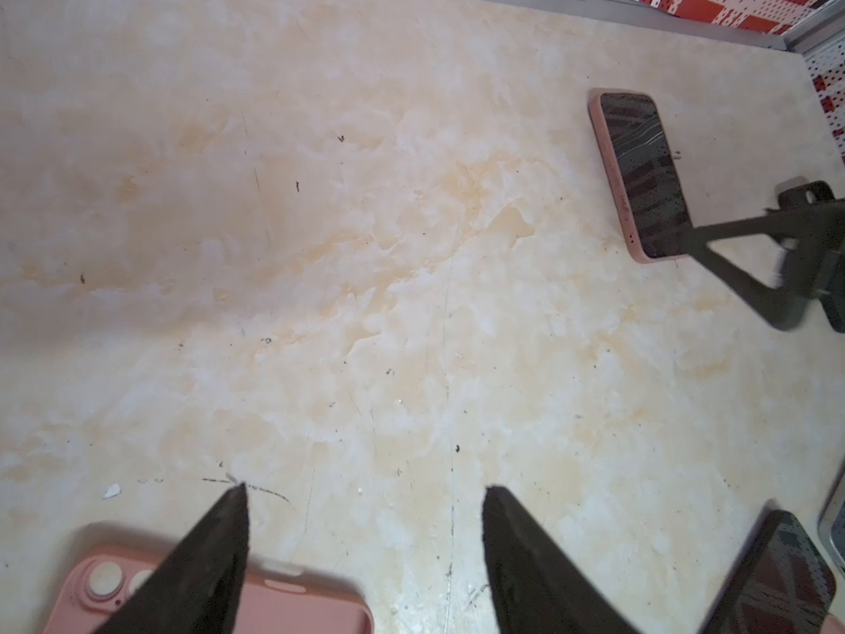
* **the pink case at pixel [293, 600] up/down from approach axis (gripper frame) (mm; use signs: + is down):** 136
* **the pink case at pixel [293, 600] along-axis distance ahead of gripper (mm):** 49
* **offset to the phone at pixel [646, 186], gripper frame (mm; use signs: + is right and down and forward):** 248, -20, 269
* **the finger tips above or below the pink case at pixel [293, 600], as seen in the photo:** above
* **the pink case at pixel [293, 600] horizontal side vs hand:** left
